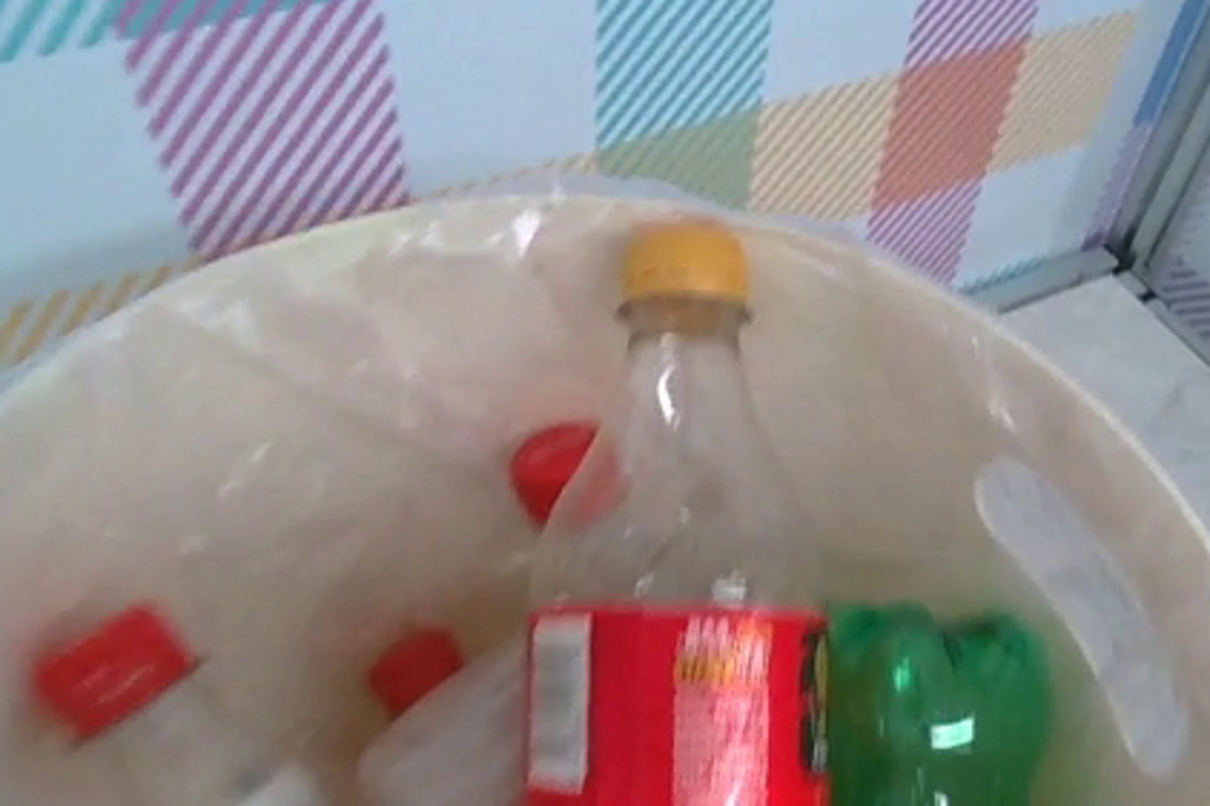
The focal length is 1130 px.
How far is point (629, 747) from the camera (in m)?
0.229
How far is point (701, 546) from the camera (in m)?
0.269
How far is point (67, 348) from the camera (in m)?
0.227
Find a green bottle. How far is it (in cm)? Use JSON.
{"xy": [936, 707], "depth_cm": 27.2}
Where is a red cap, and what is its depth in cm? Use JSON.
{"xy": [101, 678], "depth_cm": 23.5}
